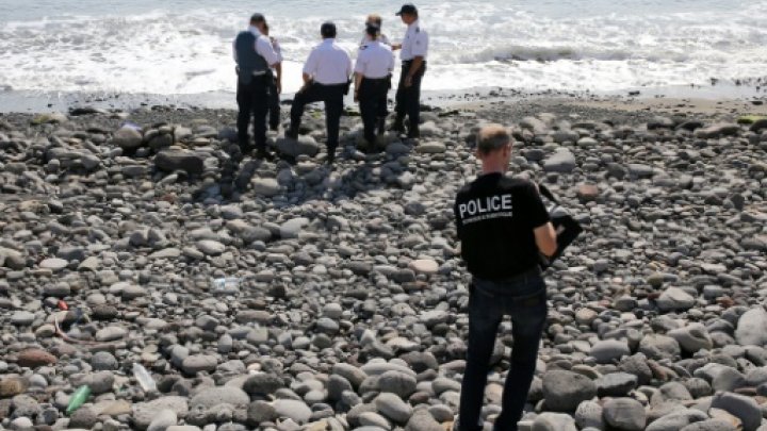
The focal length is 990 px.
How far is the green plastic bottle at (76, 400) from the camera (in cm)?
663.3
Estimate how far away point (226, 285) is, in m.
8.836
